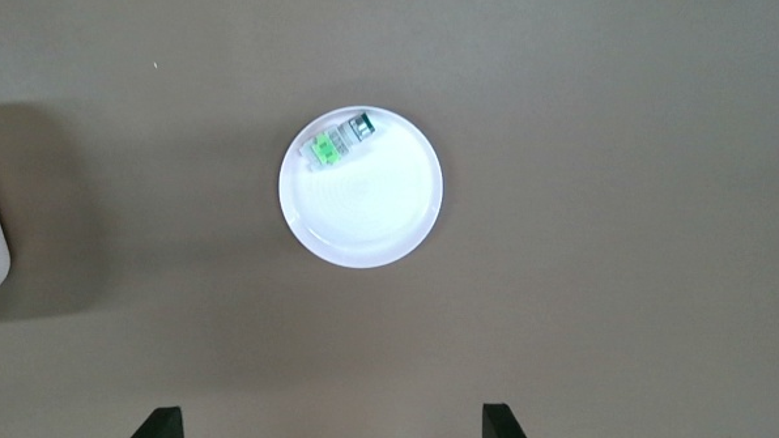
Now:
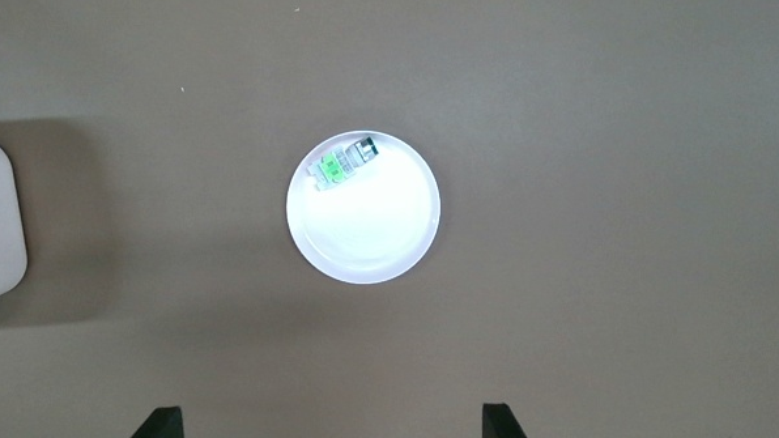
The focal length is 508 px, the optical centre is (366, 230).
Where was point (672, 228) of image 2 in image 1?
[687, 199]
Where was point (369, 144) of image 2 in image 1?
[364, 121]
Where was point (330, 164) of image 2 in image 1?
[323, 145]
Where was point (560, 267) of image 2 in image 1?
[568, 243]
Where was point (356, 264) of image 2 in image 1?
[355, 247]
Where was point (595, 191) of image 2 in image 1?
[607, 163]
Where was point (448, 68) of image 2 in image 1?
[450, 32]
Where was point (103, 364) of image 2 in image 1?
[102, 354]
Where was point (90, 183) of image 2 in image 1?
[66, 172]
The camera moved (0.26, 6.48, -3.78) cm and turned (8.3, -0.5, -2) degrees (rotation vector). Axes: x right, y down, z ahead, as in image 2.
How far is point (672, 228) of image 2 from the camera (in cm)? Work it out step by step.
Same point in image 1: (687, 199)
Lens distortion: small
Corrected for the turn = (687, 199) rotated by (-8.3, 0.5, 2) degrees = (694, 284)
Parallax in y = 284 - 228 = 56 px
Pixels from centre = 284 - 230 = 54 px
Depth = (focal length * move down - pixels from centre * move ahead) / parallax = (508 * 6.48 - 54 * (-3.78)) / 56 = (3291.84 - (-204.12)) / 56 = 3495.96 / 56 = 62.4 cm
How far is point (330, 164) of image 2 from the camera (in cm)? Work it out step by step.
Same point in image 1: (323, 145)
Lens distortion: small
Corrected for the turn = (323, 145) rotated by (-8.3, 0.5, 2) degrees = (330, 218)
Parallax in y = 218 - 164 = 54 px
Pixels from centre = 218 - 230 = -12 px
Depth = (focal length * move down - pixels from centre * move ahead) / parallax = (508 * 6.48 - (-12) * (-3.78)) / 54 = (3291.84 - 45.36) / 54 = 3246.48 / 54 = 60.1 cm
